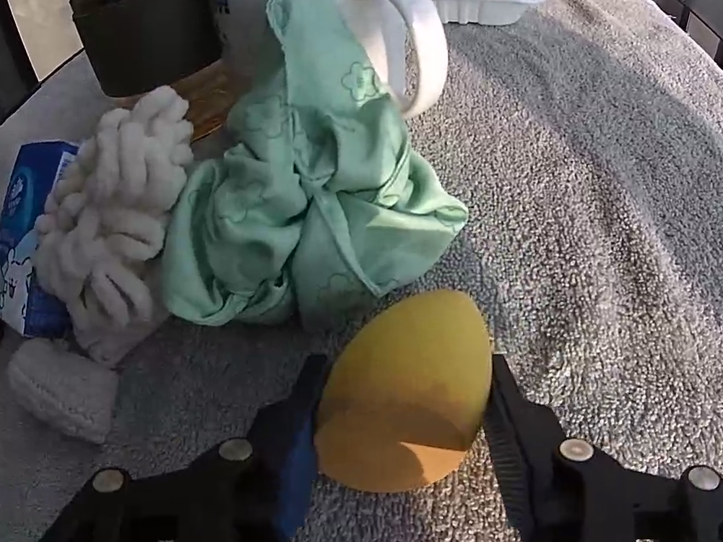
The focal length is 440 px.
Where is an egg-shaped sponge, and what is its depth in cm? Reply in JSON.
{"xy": [405, 388], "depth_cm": 9.2}
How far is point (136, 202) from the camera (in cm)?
9.8
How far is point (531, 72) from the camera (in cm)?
25.4
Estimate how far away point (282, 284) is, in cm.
12.1
